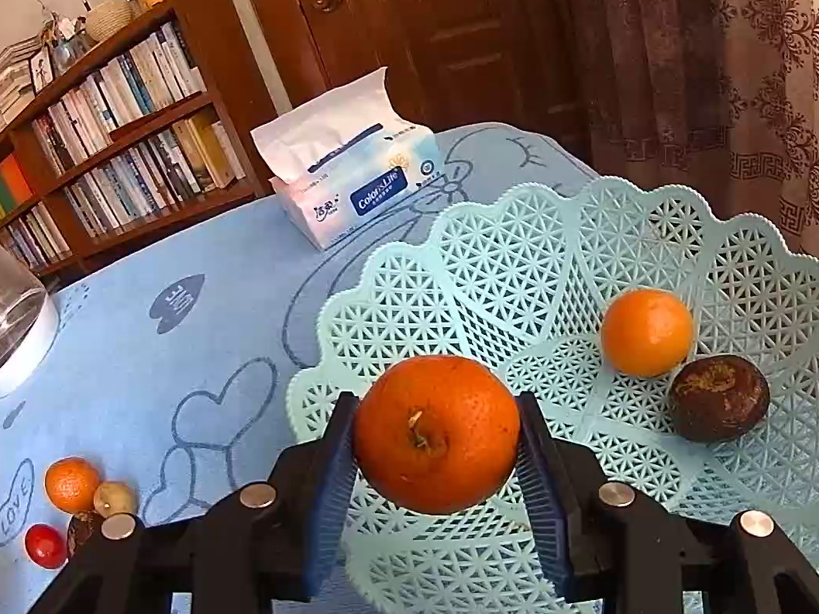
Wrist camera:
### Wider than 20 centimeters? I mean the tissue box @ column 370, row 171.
no

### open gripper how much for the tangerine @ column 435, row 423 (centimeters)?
3.6 centimeters, roughly.

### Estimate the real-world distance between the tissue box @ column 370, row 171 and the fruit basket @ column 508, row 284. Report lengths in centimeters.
It's about 16.9 centimeters.

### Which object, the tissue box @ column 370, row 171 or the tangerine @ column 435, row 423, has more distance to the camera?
The tissue box is further.

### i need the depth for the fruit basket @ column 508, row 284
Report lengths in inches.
Looks like 9.4 inches.

